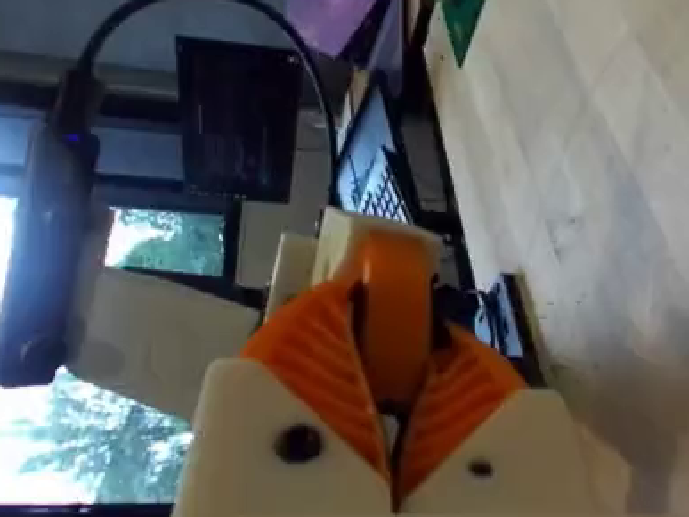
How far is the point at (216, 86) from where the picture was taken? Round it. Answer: Roughly 6 feet
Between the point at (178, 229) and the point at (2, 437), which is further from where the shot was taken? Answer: The point at (178, 229)
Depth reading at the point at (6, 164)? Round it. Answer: Roughly 10 feet
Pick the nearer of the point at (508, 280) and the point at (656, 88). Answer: The point at (656, 88)
